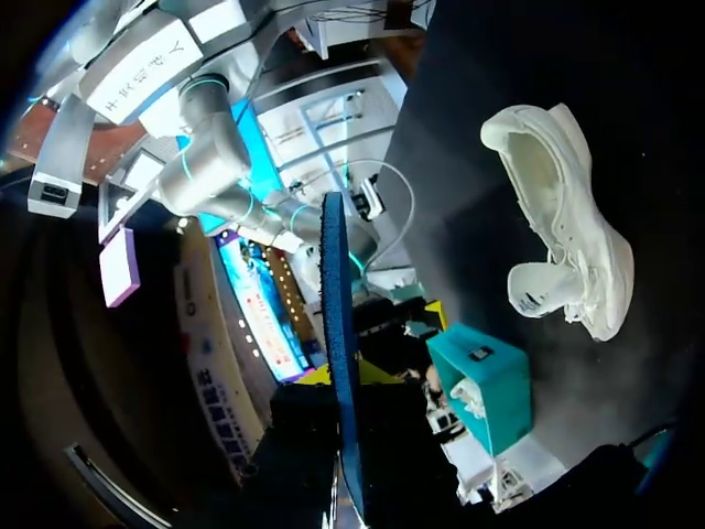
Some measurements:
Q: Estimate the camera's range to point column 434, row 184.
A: That's 53.7cm.
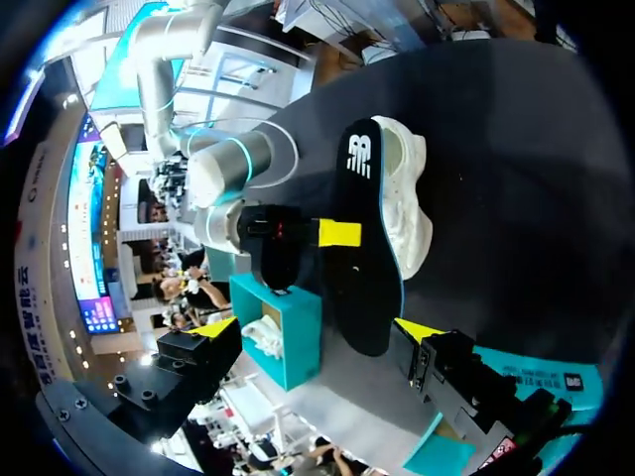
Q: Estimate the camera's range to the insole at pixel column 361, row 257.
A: That's 19.9cm.
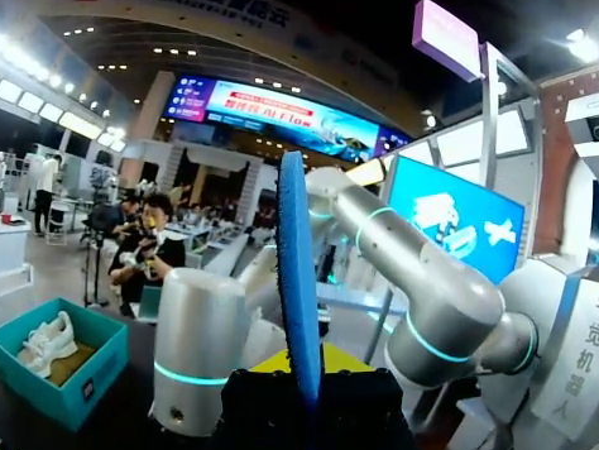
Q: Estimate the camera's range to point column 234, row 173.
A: That's 688.8cm.
